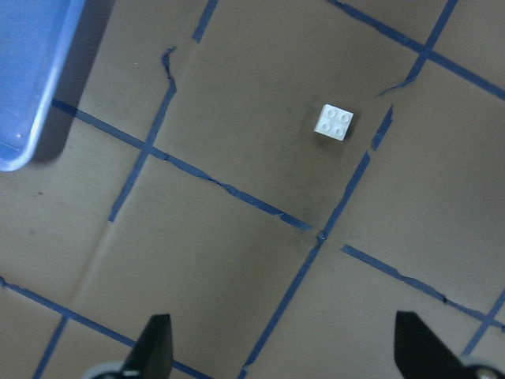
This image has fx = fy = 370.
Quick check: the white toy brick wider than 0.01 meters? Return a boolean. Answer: True
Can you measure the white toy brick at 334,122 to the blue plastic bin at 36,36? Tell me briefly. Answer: Estimated: 0.350 meters.
